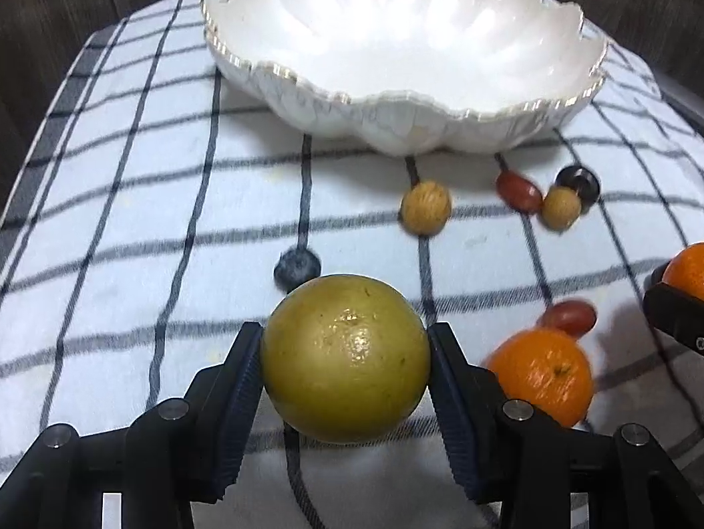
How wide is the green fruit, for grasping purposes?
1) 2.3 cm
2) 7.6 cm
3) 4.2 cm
3)

